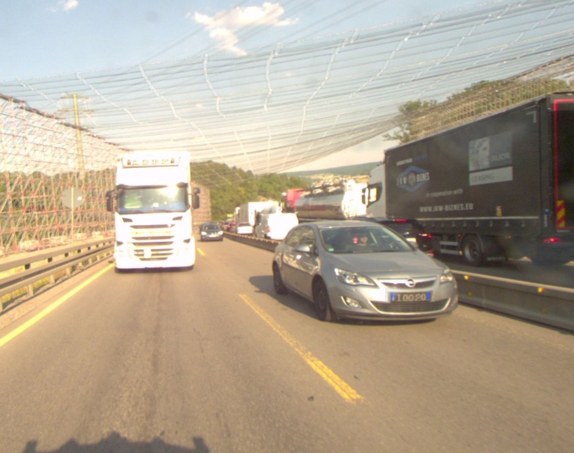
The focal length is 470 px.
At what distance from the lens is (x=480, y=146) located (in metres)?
14.3

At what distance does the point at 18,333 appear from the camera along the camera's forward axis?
6.57m

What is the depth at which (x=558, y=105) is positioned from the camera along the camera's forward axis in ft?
39.7

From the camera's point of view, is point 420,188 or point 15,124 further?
point 15,124

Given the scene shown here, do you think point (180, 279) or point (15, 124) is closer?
point (180, 279)

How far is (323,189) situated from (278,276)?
21368 millimetres

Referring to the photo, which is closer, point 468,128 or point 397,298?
point 397,298

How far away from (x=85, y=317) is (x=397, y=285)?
5.20 metres

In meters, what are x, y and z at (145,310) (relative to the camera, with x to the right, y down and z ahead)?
(-2.73, 1.61, 8.58)

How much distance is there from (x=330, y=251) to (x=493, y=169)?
19.6 feet

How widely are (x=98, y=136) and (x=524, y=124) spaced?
6795cm

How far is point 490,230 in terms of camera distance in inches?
551

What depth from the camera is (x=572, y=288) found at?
11349 mm

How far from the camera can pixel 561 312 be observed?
6966 mm

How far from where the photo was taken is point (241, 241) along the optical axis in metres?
33.9

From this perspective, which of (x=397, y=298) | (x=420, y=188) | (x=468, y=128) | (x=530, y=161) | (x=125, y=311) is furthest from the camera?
(x=420, y=188)

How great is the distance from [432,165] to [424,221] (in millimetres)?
1771

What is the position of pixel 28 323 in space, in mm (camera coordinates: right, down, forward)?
(-4375, 1668, 7169)

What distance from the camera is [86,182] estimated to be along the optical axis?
62785 millimetres

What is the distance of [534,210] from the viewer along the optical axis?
41.4 feet

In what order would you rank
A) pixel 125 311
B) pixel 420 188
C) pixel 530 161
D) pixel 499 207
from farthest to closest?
pixel 420 188 > pixel 499 207 > pixel 530 161 > pixel 125 311

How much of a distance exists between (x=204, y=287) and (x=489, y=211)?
759 cm

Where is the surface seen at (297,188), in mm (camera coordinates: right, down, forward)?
(222, -2840, 37396)
